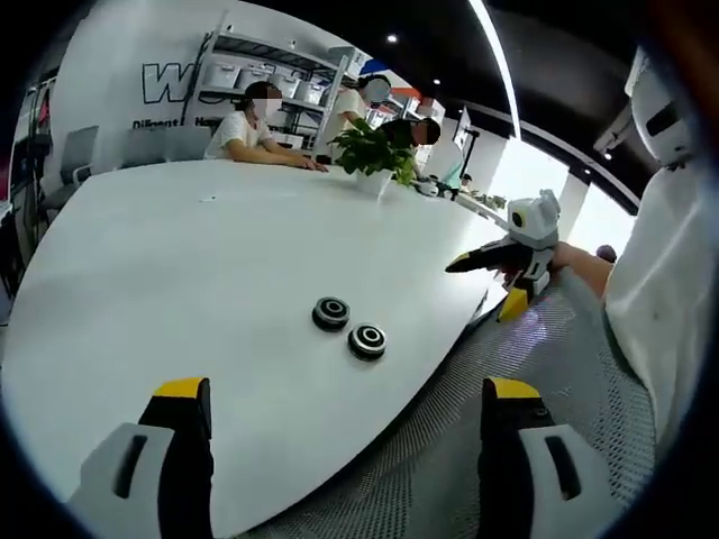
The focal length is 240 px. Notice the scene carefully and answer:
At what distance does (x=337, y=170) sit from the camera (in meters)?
1.333

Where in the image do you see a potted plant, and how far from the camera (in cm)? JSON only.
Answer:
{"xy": [371, 152], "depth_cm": 84.4}

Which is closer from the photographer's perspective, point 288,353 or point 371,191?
point 288,353

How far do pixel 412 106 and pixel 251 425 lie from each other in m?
4.384

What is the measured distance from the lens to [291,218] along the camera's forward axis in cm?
51.2

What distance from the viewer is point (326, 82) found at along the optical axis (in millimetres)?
2436

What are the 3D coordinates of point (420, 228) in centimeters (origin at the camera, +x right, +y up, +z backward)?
(21.9, 14.9, -75.7)

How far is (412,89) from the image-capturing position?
361.7 centimetres

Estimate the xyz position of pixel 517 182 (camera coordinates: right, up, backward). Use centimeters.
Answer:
(370.2, 207.2, -418.4)

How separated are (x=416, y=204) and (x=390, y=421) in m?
1.068

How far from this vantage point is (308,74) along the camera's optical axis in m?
2.186

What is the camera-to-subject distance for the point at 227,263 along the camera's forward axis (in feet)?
1.028

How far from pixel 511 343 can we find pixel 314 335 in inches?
9.42

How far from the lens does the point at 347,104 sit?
1346 mm

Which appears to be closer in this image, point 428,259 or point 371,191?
point 428,259

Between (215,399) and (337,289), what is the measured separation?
0.226 metres

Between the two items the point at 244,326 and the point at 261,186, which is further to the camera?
the point at 261,186

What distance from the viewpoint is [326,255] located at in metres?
0.415
